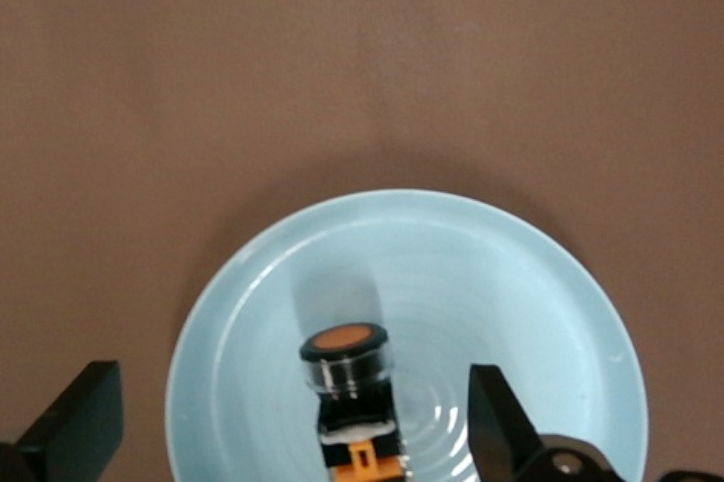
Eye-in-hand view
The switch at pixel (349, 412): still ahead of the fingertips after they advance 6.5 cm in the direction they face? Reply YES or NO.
NO

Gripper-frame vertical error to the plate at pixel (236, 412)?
45 mm down

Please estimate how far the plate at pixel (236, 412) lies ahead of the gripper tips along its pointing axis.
around 79 mm

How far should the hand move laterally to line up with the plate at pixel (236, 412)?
30 mm to the left

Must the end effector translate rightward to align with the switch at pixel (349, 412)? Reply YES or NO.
YES

